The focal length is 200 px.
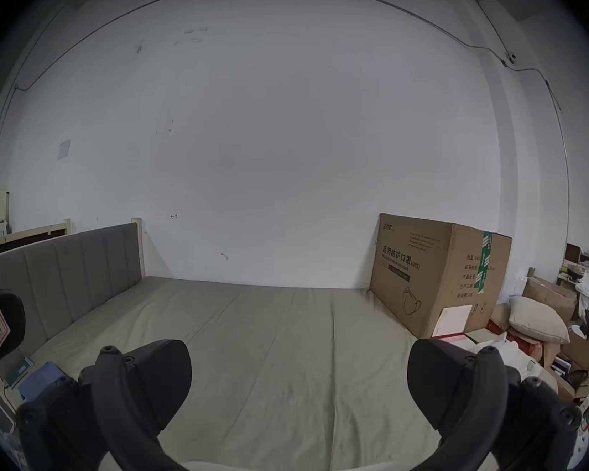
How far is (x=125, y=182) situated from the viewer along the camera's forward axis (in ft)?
3.34

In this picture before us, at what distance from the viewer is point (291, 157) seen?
1091 millimetres

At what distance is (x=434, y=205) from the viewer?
1144mm

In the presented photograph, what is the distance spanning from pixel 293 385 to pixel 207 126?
51.46 inches

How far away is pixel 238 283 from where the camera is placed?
1152mm

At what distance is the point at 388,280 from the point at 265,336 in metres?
0.72

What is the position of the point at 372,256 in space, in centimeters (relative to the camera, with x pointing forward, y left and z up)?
(120.9, -49.3, -12.6)

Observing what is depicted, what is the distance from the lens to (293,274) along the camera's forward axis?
3.891 feet

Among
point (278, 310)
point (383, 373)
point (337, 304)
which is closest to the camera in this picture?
point (383, 373)

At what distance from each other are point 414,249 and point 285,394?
2.561 feet

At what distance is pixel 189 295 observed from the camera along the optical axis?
921 millimetres

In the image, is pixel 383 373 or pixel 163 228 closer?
pixel 383 373

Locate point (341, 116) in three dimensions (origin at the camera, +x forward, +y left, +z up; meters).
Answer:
(1.064, -0.277, 0.718)

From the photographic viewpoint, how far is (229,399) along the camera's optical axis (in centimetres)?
37.2

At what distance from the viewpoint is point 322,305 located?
0.96 m

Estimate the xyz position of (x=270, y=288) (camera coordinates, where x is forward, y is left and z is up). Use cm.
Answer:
(113.7, 13.8, -30.6)

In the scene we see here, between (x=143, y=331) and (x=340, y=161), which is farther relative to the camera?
(x=340, y=161)

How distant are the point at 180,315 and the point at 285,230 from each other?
0.70 m

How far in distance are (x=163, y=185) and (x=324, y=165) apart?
0.98m

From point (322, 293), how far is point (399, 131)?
1.13 m

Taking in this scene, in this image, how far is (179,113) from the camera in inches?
39.17

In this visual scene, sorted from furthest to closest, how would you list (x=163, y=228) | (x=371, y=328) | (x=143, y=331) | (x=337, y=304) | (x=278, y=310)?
(x=163, y=228) → (x=337, y=304) → (x=278, y=310) → (x=371, y=328) → (x=143, y=331)
